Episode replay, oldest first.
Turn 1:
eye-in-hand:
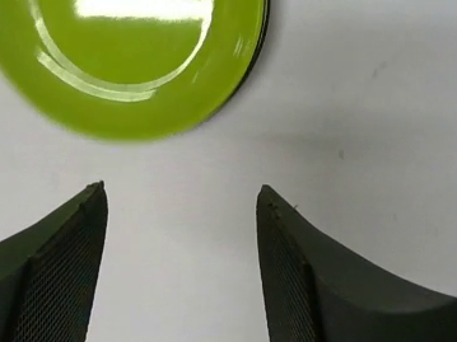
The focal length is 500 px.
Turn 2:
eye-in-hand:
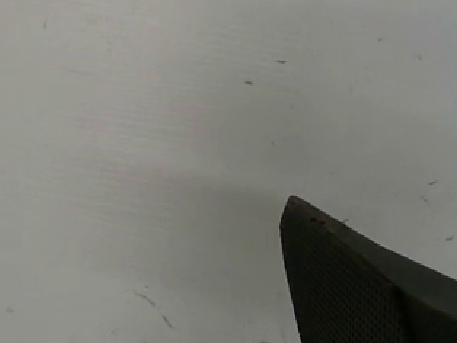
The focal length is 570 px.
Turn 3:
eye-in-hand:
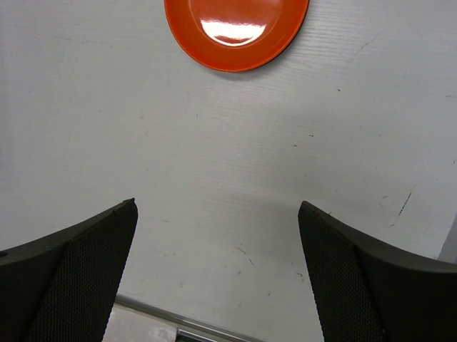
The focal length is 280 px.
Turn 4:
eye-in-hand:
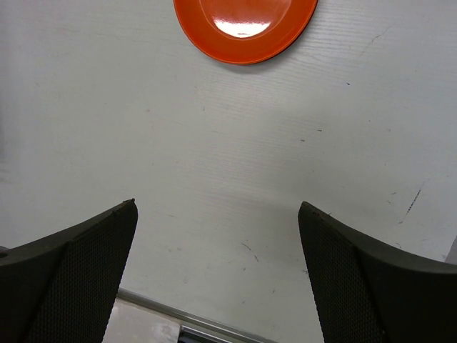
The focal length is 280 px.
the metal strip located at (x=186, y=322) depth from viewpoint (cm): 44.9
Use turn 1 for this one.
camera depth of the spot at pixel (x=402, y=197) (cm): 27.8
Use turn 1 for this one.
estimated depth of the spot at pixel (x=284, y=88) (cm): 26.5
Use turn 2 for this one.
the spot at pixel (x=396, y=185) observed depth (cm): 35.1
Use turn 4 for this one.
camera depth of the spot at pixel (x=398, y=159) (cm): 30.9
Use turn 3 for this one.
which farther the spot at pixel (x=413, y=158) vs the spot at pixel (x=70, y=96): spot at pixel (x=70, y=96)
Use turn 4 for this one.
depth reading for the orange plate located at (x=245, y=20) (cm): 30.3
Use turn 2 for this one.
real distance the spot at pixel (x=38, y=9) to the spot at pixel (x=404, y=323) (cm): 30.3
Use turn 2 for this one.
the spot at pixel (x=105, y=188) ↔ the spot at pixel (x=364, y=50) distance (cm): 17.6
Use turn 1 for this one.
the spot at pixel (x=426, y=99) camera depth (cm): 25.5
